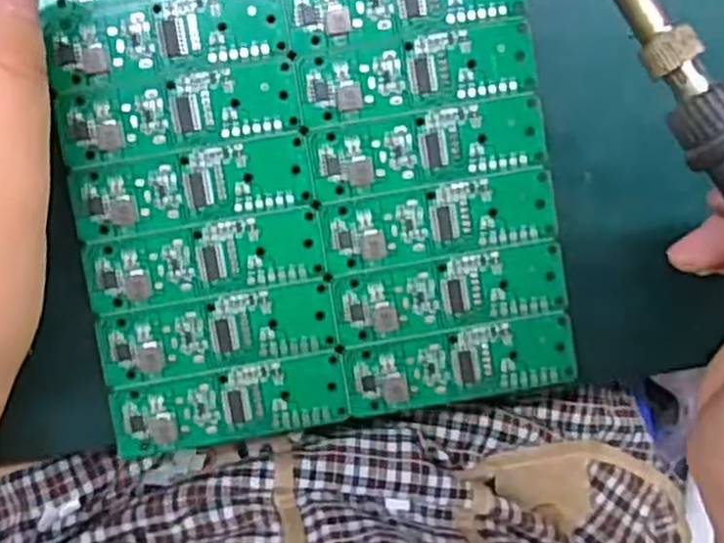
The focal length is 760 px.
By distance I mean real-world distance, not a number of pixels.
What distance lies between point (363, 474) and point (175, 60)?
7.86 inches

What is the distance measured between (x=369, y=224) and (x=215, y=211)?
0.045 m

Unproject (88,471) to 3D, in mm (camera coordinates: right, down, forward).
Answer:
(-124, 90, 343)

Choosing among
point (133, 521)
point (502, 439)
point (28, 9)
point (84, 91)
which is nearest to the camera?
point (28, 9)

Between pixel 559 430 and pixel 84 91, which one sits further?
pixel 559 430

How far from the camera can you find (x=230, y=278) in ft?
0.725

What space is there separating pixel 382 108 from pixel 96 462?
223mm

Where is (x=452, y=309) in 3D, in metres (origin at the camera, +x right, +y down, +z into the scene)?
(0.026, 0.011, 0.229)

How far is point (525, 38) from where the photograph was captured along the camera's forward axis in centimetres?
22.0

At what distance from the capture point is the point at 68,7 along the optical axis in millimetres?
205

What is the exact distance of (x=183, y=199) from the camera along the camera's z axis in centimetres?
21.6

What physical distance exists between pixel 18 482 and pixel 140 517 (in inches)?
2.62

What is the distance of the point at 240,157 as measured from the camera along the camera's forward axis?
0.217m

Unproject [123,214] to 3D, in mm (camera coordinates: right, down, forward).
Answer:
(-68, -16, 214)

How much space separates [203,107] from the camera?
0.213 metres

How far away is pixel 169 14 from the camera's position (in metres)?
0.208

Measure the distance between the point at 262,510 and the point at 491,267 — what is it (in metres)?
0.167

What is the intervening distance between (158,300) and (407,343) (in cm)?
7.4

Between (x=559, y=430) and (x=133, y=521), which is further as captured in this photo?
(x=559, y=430)

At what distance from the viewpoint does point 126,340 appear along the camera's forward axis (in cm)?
22.0

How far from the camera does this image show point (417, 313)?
0.228 m

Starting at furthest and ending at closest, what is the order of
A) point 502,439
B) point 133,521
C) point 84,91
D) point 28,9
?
1. point 502,439
2. point 133,521
3. point 84,91
4. point 28,9

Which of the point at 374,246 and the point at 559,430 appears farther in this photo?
the point at 559,430
